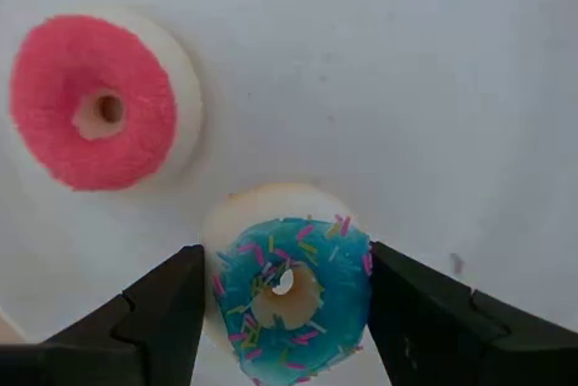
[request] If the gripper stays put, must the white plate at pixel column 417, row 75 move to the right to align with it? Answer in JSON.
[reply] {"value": false}
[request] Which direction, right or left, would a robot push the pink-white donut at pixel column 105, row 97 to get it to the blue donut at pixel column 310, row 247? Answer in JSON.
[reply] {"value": "right"}
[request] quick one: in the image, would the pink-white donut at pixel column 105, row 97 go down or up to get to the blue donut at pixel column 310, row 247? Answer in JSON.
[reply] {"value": "down"}
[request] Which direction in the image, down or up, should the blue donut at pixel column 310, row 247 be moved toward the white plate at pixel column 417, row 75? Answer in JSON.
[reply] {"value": "up"}
